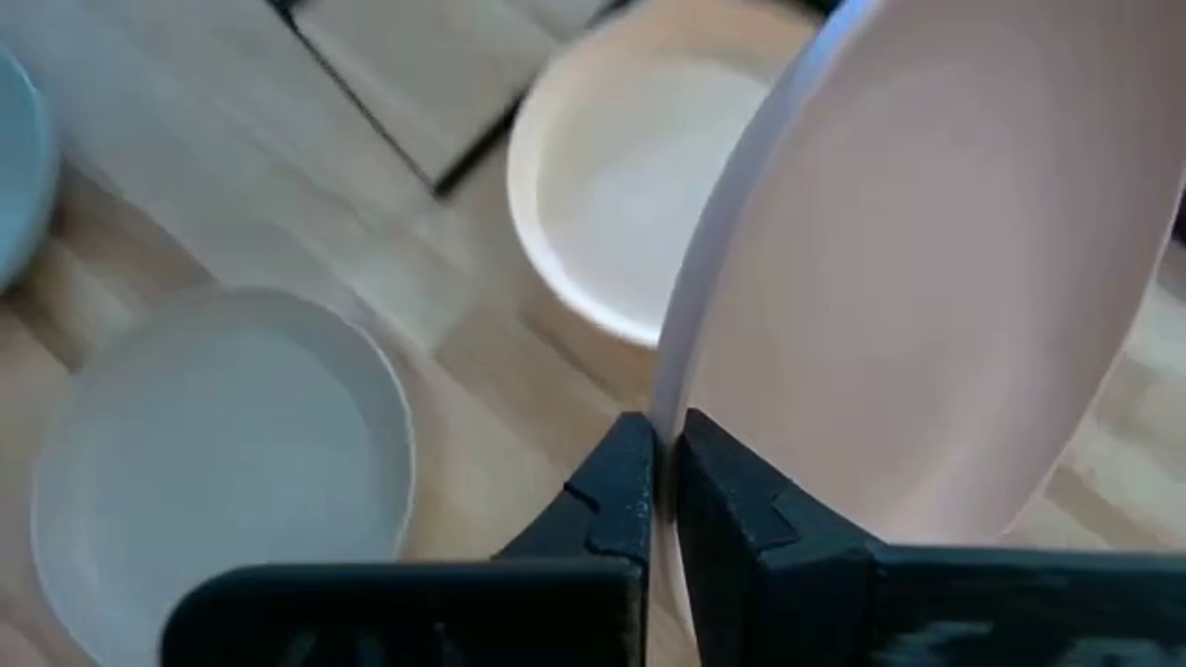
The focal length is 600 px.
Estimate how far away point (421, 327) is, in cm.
31.0
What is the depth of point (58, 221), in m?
0.338
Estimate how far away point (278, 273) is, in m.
0.322
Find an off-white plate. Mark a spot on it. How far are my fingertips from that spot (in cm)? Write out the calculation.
Where the fingertips would meet: at (662, 438), depth ≈ 10.9 cm
Off-white plate: at (225, 464), depth ≈ 30.1 cm
Forward = object depth - fingertip depth = 30.1 - 10.9 = 19.2 cm
Right of the fingertips ≈ -20.1 cm
Down from the fingertips ≈ 4.6 cm
Distance = sqrt(forward^2 + right^2 + down^2) = sqrt(19.2^2 + (-20.1)^2 + 4.6^2) = 28.2 cm
